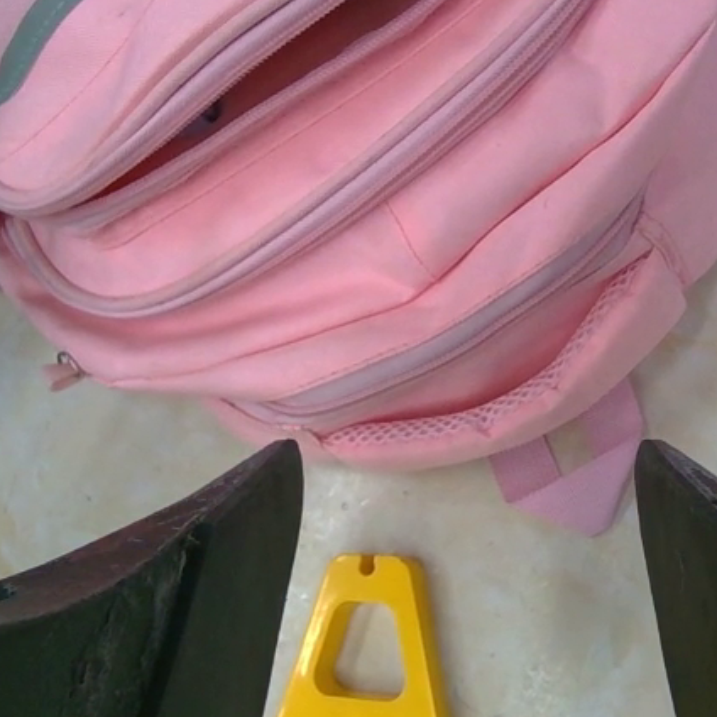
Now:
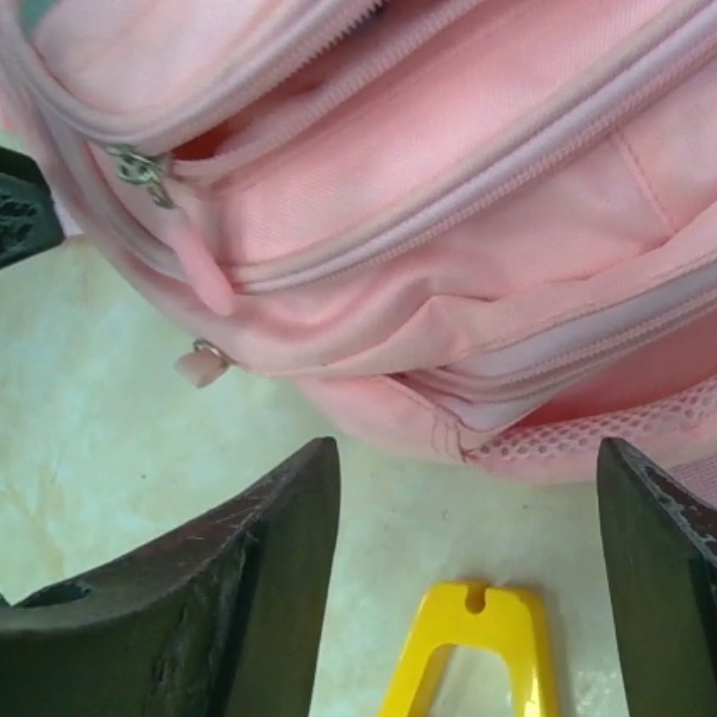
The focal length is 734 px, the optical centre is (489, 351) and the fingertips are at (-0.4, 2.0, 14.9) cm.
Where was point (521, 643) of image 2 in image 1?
[404, 597]
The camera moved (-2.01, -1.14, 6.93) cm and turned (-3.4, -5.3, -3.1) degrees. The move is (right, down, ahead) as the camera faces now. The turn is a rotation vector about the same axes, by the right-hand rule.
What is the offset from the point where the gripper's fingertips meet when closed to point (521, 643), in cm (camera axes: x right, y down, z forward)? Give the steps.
Match in image 1: (404, 597)
Lens distortion: small
Without the rotation = (404, 597) rotated by (3.4, 5.3, 3.1) degrees = (461, 545)
Parallax in y = 545 - 643 = -98 px
Pixels from centre = 545 - 351 = 194 px
Depth = (focal length · move down - pixels from centre · move ahead) / parallax = (734 · (-1.14) - 194 · 6.93) / (-98) = (-836.76 - 1344.42) / (-98) = -2181.18 / (-98) = 22.3 cm
Right of the camera = (x - centre x) · depth / focal length = (521 - 489) · 22.3 / 734 = 1.0 cm
Down from the camera = (y - centre y) · depth / focal length = (643 - 351) · 22.3 / 734 = 8.9 cm
Offset = (right, down, depth) - fingertips = (1.0, 8.9, 22.3) - (-0.4, 2.0, 14.9) = (1.4, 6.9, 7.4) cm
Between the fingers? no
